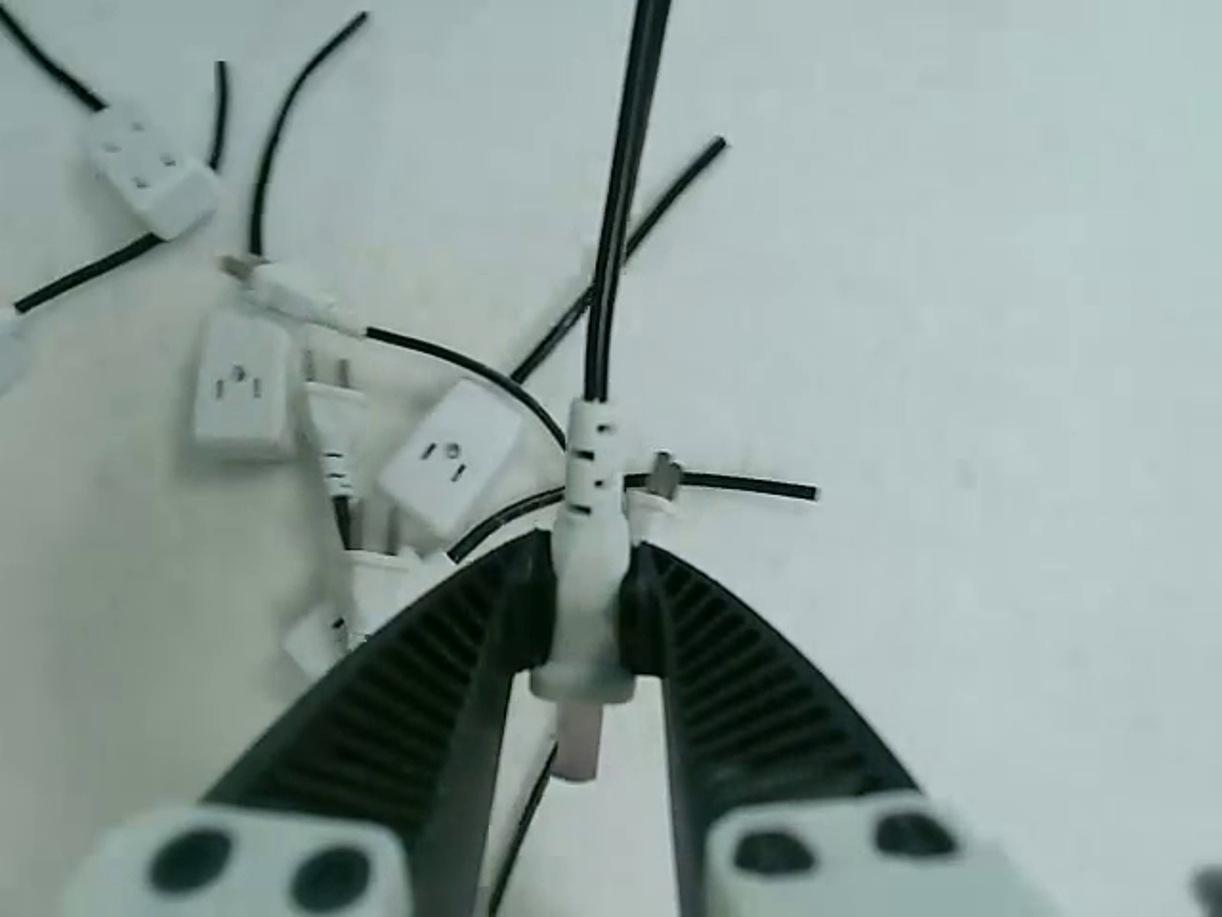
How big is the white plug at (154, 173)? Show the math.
Physical size ~ 5.4 cm
Edges: (95, 114), (202, 221)
Apparent size = sqrt((202 - 95)**2 + (221 - 114)**2) = 151 px
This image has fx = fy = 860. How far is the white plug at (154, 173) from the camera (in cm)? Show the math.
Distance from the camera = focal length * physical size / apparent size = 860 * 5.4 / 151 = 30.8 cm
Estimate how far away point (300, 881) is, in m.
0.068
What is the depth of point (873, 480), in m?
0.297
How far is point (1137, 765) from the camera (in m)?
0.275
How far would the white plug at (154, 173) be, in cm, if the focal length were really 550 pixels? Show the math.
Distance from the camera = focal length * physical size / apparent size = 550 * 5.4 / 151 = 19.7 cm
